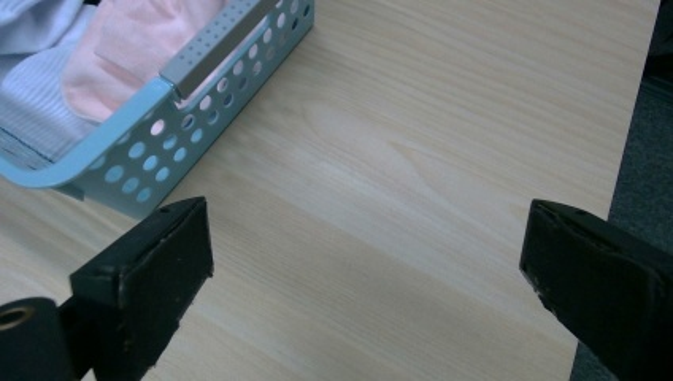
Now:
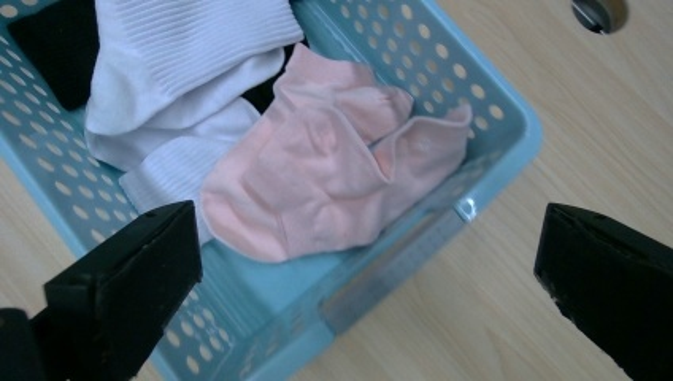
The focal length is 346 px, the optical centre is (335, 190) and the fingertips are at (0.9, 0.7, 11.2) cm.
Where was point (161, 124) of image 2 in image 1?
[13, 49]
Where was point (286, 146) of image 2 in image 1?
[129, 13]
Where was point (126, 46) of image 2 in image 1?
out of view
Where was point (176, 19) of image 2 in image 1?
out of view
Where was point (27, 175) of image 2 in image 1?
out of view
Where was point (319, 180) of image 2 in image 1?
[173, 40]
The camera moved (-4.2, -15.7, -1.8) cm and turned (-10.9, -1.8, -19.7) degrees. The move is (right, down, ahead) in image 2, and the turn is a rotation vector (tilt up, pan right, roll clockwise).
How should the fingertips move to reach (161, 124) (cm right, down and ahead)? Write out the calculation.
In image 1: (13, 49)
Lens distortion: small
With the camera's turn undone = (13, 49) rotated by (10.9, 1.8, 19.7) degrees = (75, -144)
Disparity in y = -144 - 124 = -268 px
Pixels from centre = -144 - 190 = -334 px
Depth = (focal length * move down - pixels from centre * move ahead) / disparity = (346 * (-15.7) - (-334) * (-1.8)) / (-268) = (-5432.2 - 601.2) / (-268) = -6033.4 / (-268) = 22.5 cm
Right of the camera = (x - centre x) * depth / focal length = (161 - 335) * 22.5 / 346 = -11.3 cm
Down from the camera = (y - centre y) * depth / focal length = (124 - 190) * 22.5 / 346 = -4.3 cm
Offset = (right, down, depth) - fingertips = (-11.3, -4.3, 22.5) - (0.9, 0.7, 11.2) = (-12.2, -5.0, 11.3) cm
Between the fingers? no
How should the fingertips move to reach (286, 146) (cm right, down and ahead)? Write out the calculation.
In image 1: (129, 13)
Lens distortion: small
With the camera's turn undone = (129, 13) rotated by (10.9, 1.8, 19.7) degrees = (207, -145)
Disparity in y = -145 - 146 = -291 px
Pixels from centre = -145 - 190 = -335 px
Depth = (focal length * move down - pixels from centre * move ahead) / disparity = (346 * (-15.7) - (-335) * (-1.8)) / (-291) = (-5432.2 - 603) / (-291) = -6035.2 / (-291) = 20.7 cm
Right of the camera = (x - centre x) * depth / focal length = (286 - 335) * 20.7 / 346 = -2.9 cm
Down from the camera = (y - centre y) * depth / focal length = (146 - 190) * 20.7 / 346 = -2.6 cm
Offset = (right, down, depth) - fingertips = (-2.9, -2.6, 20.7) - (0.9, 0.7, 11.2) = (-3.8, -3.3, 9.5) cm
Between the fingers? no
